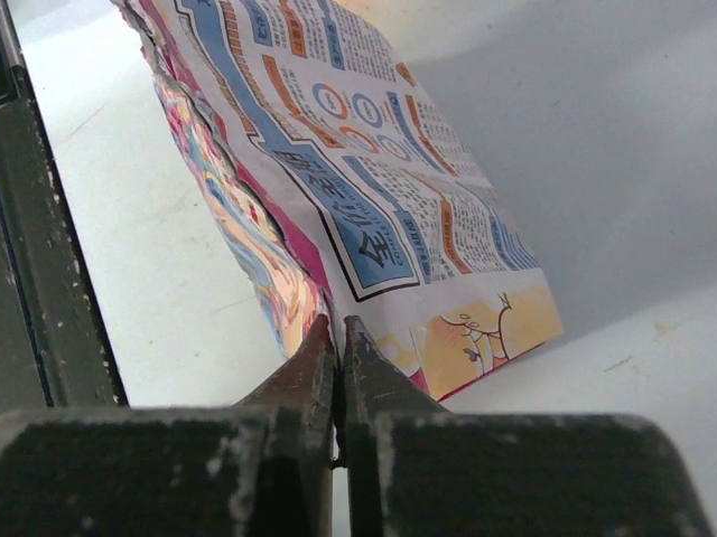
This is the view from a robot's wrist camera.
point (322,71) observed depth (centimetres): 27
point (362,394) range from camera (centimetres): 9
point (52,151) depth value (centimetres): 48
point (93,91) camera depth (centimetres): 49
